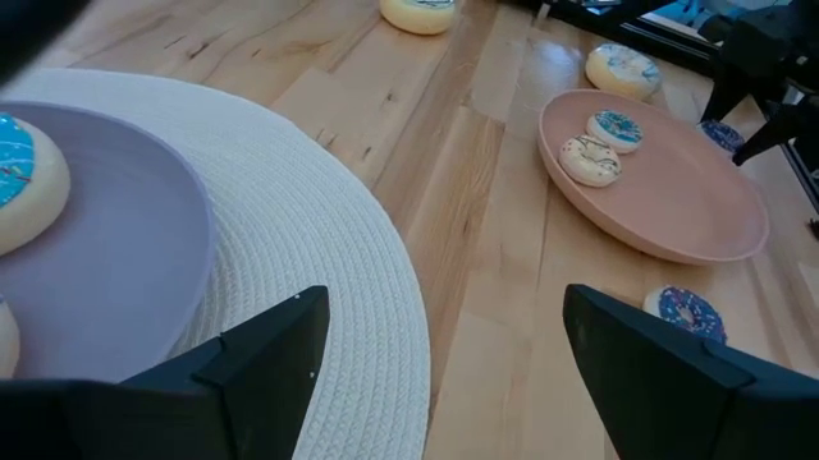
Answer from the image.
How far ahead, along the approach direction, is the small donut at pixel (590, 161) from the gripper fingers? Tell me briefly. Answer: Estimated 0.221 meters.
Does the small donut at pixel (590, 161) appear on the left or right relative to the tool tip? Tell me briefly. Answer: Looks like right.
